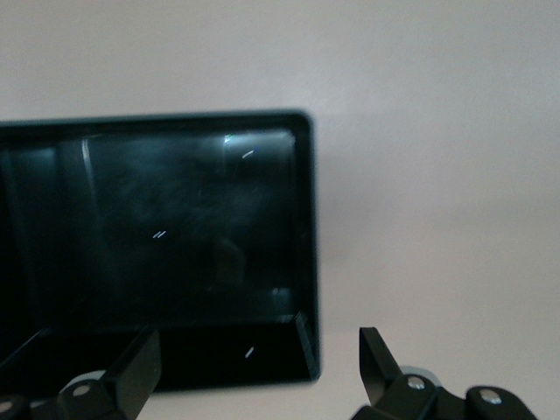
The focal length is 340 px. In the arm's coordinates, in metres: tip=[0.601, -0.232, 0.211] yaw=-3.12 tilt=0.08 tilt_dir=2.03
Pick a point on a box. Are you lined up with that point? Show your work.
Box: pixel (175, 236)
Spot straight below the gripper: (264, 228)
Error right in the picture ≈ -0.098 m
Error up in the picture ≈ -0.006 m
Picture right, in the arm's axes = (cos(yaw), sin(yaw)) = (cos(-3.12), sin(-3.12)) = (-1.000, -0.022)
Picture up, in the arm's axes = (-sin(yaw), cos(yaw)) = (0.022, -1.000)
Move = error right × picture right + error up × picture up = -0.098 × (-1.000, -0.022) + (-0.006) × (0.022, -1.000) = (0.098, 0.008) m
Goal = tip + move = (0.601, -0.232) + (0.098, 0.008) = (0.699, -0.224) m
Length of the move = √(0.098² + 0.008²) = 0.098 m
Lined up (within 0.02 m)? 0.098 ≥ 0.02, so no
